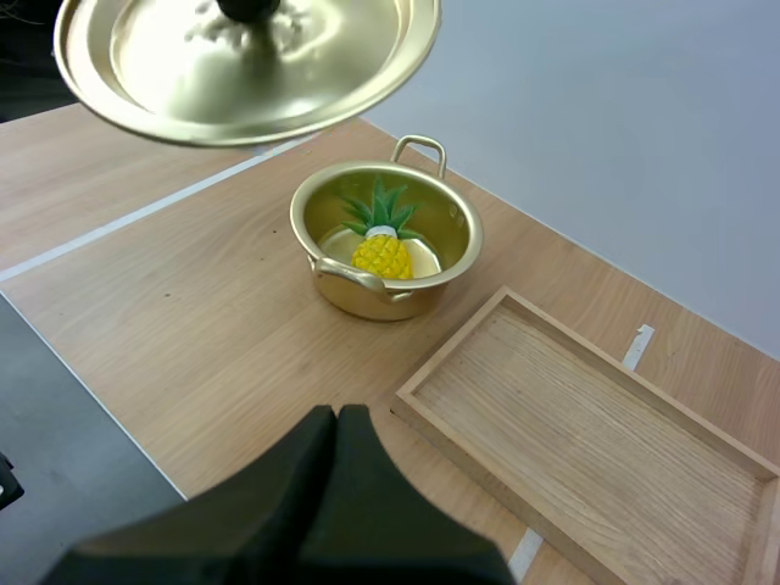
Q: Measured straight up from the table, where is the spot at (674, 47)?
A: approx. 8.2 in
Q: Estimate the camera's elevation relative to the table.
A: approx. 12.8 in
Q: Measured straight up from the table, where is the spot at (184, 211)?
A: approx. 0.0 in
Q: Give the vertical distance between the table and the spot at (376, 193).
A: approx. 1.9 in
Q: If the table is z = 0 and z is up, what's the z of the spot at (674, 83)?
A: approx. 7.3 in
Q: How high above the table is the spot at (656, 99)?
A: approx. 6.7 in
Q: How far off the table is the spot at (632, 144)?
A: approx. 4.9 in
